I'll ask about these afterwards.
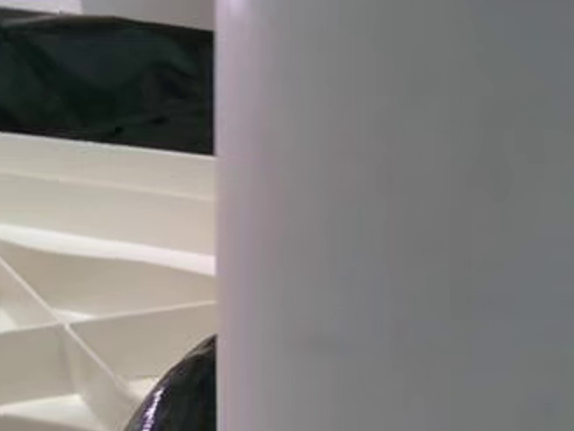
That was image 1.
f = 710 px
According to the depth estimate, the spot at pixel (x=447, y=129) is 5 centimetres from the camera.
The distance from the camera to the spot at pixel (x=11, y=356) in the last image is 25 centimetres.
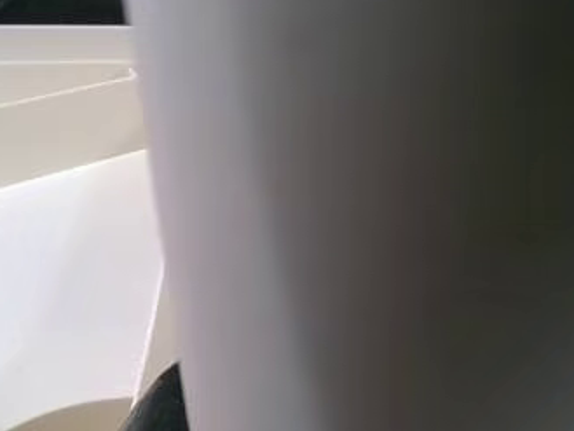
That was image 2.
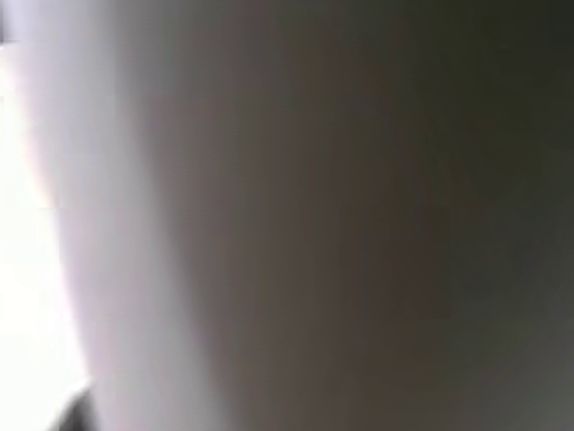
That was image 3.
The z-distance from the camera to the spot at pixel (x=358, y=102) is 5 centimetres.
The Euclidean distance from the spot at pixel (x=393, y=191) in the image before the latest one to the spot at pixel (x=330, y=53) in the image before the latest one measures 1 centimetre.
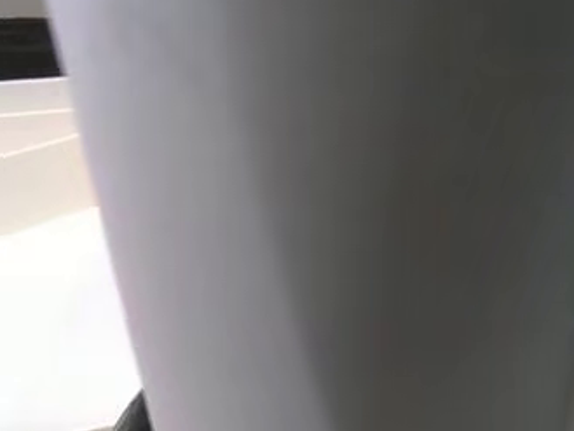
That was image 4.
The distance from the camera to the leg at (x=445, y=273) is 5 centimetres.
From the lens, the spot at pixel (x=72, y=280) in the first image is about 32 centimetres away.
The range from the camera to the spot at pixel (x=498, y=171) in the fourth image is 4 centimetres.
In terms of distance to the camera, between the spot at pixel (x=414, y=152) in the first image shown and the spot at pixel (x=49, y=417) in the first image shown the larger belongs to the spot at pixel (x=49, y=417) in the first image shown.
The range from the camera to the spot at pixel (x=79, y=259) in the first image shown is 33 centimetres.
